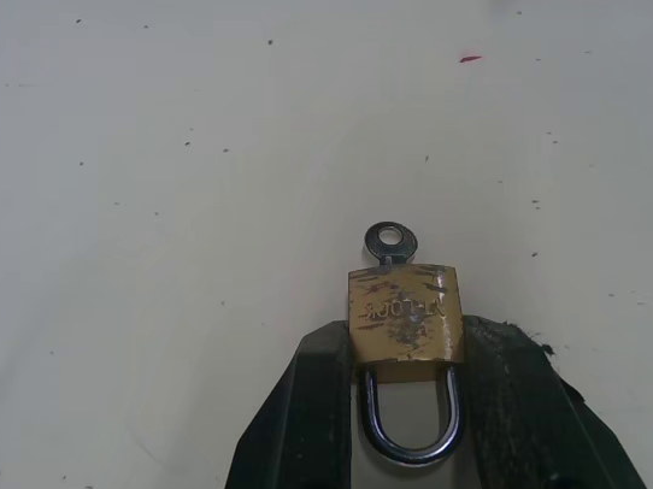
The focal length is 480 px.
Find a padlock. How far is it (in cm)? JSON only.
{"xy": [406, 322], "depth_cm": 9.3}
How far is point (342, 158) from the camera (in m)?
0.127
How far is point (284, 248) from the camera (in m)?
0.115
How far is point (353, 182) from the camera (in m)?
0.123
